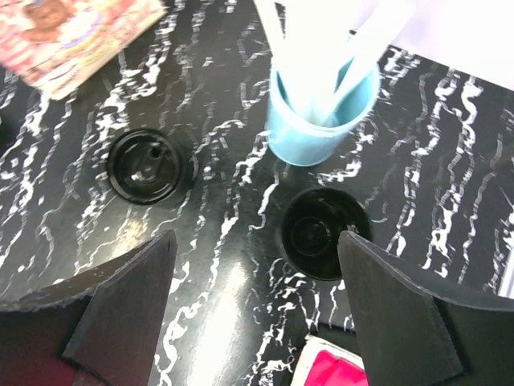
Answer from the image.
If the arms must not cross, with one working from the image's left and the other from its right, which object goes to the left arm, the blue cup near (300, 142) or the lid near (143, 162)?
the lid

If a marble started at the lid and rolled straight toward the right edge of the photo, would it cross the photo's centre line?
yes

